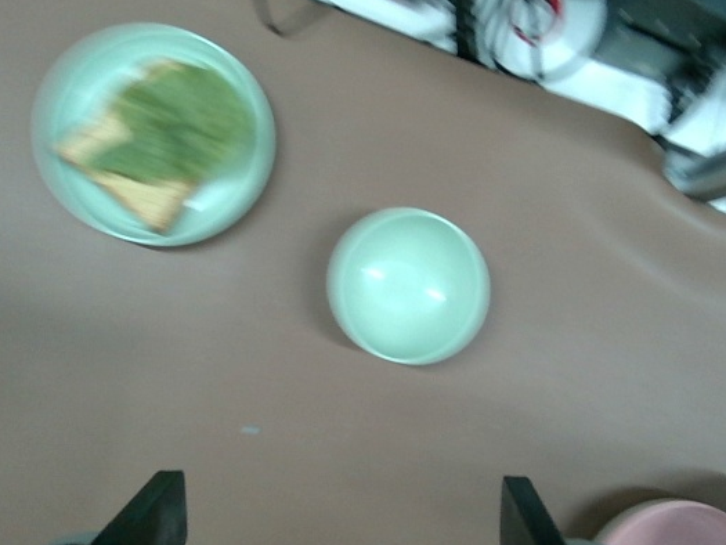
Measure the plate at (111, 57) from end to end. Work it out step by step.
Actual size ~ 22.8 cm
Endpoints: (44, 80), (262, 189)
Size in the image = sqrt((262 - 44)**2 + (189 - 80)**2) = 244 px
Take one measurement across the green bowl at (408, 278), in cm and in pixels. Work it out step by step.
Actual size ~ 13.8 cm
Endpoints: (408, 208), (408, 363)
Size in the image = 363 - 208 = 155 px
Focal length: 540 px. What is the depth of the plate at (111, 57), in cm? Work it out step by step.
Distance = focal length * actual size / size in the image = 540 * 22.8 / 244 = 50.5 cm
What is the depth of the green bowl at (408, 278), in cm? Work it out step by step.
Distance = focal length * actual size / size in the image = 540 * 13.8 / 155 = 48.1 cm
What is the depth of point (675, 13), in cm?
45.7
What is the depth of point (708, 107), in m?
0.55
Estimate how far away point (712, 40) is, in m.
0.47
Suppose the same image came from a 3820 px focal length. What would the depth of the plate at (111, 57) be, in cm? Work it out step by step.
Distance = focal length * actual size / size in the image = 3820 * 22.8 / 244 = 357.0 cm
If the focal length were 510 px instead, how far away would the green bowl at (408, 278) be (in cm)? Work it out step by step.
Distance = focal length * actual size / size in the image = 510 * 13.8 / 155 = 45.4 cm
